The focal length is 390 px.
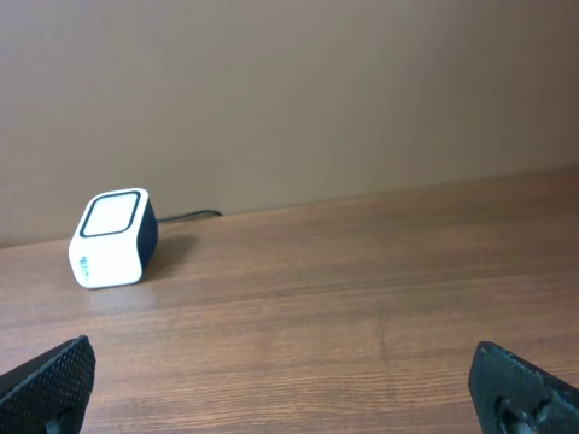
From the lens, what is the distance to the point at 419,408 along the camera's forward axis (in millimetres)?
278

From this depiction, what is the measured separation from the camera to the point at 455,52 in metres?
0.533

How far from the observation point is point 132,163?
23.72 inches

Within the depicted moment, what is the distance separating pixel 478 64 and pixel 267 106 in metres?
0.298

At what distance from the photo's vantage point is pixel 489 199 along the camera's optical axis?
0.553 m

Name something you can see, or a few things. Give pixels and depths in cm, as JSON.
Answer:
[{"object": "scanner", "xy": [115, 238], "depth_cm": 47.7}]

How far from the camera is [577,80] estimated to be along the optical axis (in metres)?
0.551

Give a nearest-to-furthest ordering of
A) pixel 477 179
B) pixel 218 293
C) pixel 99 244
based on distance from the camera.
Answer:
pixel 218 293 → pixel 99 244 → pixel 477 179

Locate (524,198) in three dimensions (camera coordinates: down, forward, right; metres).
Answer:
(-0.026, 0.542, 0.324)

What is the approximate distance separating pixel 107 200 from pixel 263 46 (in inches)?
11.82

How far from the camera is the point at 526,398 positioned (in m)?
0.074

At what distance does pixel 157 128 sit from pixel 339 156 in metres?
0.276

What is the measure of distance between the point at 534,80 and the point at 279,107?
362mm

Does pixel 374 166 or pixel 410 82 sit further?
pixel 374 166

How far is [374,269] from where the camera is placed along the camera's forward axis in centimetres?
44.1

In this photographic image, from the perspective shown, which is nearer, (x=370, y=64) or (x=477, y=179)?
(x=370, y=64)

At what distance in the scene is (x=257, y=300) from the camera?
42.1cm

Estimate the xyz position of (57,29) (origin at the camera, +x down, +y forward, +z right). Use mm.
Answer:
(-252, 515, -312)
